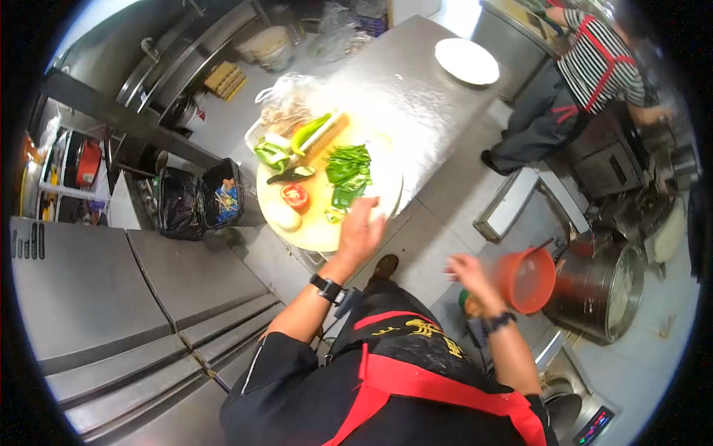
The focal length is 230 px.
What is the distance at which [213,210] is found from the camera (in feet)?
3.842

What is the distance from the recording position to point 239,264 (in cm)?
125.0

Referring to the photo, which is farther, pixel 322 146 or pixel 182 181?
pixel 182 181

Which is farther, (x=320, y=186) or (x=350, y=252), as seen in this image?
(x=320, y=186)

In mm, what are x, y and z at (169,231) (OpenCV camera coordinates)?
(-927, 27, 825)

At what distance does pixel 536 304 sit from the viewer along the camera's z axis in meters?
1.116

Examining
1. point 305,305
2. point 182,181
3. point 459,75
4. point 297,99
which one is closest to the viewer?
point 305,305

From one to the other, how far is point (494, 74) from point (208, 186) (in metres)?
1.578

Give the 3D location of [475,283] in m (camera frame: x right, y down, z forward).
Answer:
(0.243, 0.120, 0.424)

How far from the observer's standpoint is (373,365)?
0.662ft

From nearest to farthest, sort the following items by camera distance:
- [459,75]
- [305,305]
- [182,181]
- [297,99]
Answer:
[305,305]
[297,99]
[459,75]
[182,181]

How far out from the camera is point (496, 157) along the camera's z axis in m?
1.303

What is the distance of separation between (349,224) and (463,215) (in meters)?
1.252

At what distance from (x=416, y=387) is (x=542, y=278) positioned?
4.556ft

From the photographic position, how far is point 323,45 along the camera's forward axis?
155.3 centimetres

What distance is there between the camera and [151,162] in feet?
4.399

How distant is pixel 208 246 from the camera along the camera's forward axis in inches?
43.24

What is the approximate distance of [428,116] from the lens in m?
0.629

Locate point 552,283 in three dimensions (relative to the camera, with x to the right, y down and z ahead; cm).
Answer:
(128.4, 37.9, 107.3)

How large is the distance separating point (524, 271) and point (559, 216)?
2.473ft

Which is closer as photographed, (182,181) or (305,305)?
(305,305)

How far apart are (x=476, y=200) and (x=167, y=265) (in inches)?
73.13

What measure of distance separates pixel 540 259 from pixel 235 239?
6.465 feet
